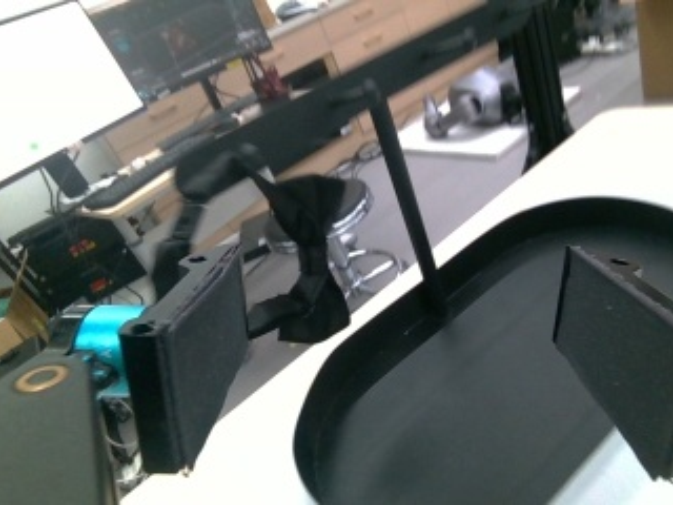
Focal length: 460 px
How far away does the spot at pixel 566,34 sit from the point where this was shot, in m? Answer: Depth: 2.79 m.
i need the depth for the spot at pixel 158,194
(in m) Answer: Roughly 1.23 m.
Which of the spot at pixel 257,436 or the spot at pixel 392,270 is the shorter distance from the camera? Answer: The spot at pixel 257,436 is closer to the camera.
What's the camera's distance to the spot at pixel 427,91, in m? Answer: Approximately 2.89 m.
Could you tell me how far apart the spot at pixel 257,436 and the spot at pixel 427,91 really are, in m? Answer: 2.88 m or so.
